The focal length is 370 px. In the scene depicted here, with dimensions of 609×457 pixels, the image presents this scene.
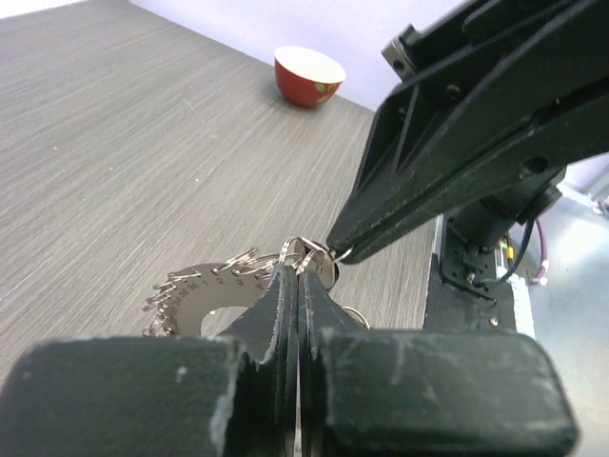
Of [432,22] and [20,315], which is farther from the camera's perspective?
[432,22]

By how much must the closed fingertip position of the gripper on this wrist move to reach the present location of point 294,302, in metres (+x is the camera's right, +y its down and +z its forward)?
(0.000, 0.002, -0.043)

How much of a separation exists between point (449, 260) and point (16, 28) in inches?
27.06

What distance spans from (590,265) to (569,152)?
1.732ft

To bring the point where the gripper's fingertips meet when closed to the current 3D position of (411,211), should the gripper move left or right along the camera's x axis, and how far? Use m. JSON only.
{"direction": "right", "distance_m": 0.044}

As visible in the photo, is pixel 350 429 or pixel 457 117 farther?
pixel 457 117

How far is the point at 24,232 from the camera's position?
0.322 metres

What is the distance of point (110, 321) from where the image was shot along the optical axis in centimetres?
29.1

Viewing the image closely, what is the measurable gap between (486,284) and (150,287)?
1.190ft

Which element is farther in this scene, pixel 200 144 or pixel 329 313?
pixel 200 144

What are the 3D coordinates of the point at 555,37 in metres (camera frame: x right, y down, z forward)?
(0.071, -0.055, 0.105)

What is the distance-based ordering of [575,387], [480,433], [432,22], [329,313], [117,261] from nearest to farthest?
[480,433] < [329,313] < [117,261] < [575,387] < [432,22]

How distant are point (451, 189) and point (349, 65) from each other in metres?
0.621

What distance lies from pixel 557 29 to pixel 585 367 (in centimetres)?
42.2

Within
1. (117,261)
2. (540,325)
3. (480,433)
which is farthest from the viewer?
(540,325)

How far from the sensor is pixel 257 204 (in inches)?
16.93

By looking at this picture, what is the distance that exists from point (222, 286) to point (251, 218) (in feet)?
0.777

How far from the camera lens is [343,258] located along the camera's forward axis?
0.514 ft

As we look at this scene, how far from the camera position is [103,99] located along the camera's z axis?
0.483 meters

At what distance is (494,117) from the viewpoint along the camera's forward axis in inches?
4.90

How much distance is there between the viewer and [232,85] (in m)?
0.609

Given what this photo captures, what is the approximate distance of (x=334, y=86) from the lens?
580mm

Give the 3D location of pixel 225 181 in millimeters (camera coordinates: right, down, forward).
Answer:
(-95, -58, 442)

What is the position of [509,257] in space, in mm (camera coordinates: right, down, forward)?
(276, 37, 501)

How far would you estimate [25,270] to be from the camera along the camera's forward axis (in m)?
0.299

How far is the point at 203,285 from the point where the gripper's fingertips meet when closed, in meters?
0.057

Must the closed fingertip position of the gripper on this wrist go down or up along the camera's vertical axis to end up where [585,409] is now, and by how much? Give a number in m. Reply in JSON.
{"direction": "down", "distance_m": 0.155}
